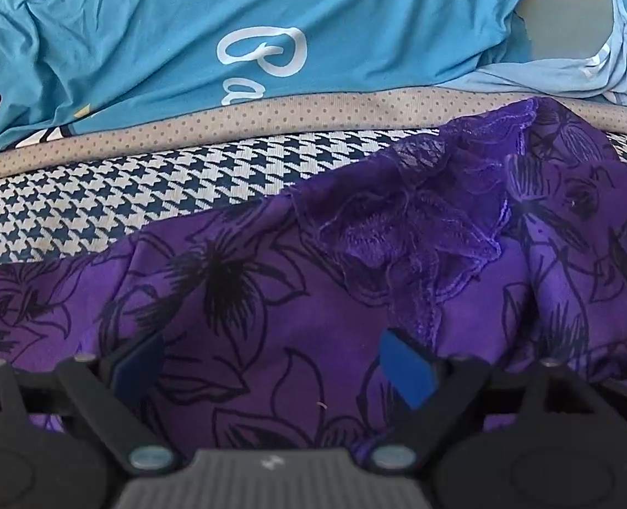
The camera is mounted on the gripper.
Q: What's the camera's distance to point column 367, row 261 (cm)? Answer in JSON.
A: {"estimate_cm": 20.8}
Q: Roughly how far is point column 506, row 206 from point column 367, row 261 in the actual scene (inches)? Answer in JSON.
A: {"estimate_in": 3.6}
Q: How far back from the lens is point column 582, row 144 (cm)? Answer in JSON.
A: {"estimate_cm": 23.7}
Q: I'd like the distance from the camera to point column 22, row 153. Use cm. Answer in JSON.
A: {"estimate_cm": 30.6}
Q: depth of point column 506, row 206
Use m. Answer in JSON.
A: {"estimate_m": 0.222}
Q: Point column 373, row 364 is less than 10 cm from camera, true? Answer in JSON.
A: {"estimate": false}
